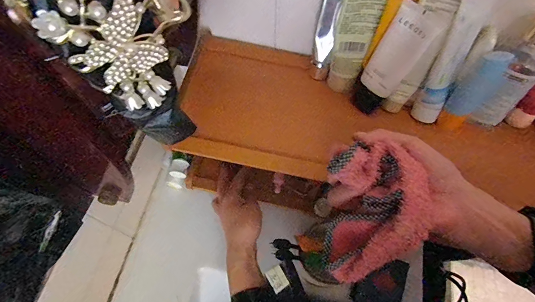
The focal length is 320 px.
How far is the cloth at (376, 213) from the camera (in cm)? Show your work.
Opposite edges: (357, 141), (357, 281)
True size ≈ 12.9 cm
Apparent size = 281 − 141 = 140 px
Depth = focal length × true size / apparent size = 320 × 12.9 / 140 = 29.5 cm
